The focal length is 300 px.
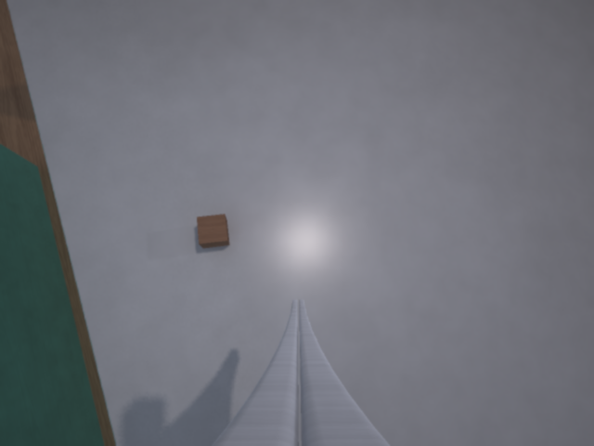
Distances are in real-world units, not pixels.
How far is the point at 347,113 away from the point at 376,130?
0.173 ft

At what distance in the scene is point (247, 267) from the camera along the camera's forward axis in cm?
39.9

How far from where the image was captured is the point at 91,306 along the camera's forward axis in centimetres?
36.3

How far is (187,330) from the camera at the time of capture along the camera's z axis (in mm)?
371

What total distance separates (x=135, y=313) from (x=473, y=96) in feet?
2.030

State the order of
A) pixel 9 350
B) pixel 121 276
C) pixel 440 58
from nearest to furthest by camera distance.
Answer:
pixel 121 276 → pixel 440 58 → pixel 9 350

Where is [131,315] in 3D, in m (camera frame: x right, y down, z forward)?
(-0.201, 0.112, 0.366)

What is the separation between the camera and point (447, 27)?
1.809 feet

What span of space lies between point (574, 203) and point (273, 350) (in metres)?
0.536

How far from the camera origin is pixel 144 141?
0.421 m

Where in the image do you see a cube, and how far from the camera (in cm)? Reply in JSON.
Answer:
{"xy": [213, 230], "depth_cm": 37.0}

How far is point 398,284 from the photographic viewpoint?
42.1cm

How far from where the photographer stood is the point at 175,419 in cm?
34.6

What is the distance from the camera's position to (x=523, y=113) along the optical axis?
526 mm

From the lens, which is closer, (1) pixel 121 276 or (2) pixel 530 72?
(1) pixel 121 276

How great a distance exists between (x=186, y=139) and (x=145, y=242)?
155 mm

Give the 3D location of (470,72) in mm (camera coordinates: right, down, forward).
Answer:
(306, -266, 533)

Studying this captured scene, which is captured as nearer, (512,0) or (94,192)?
(94,192)
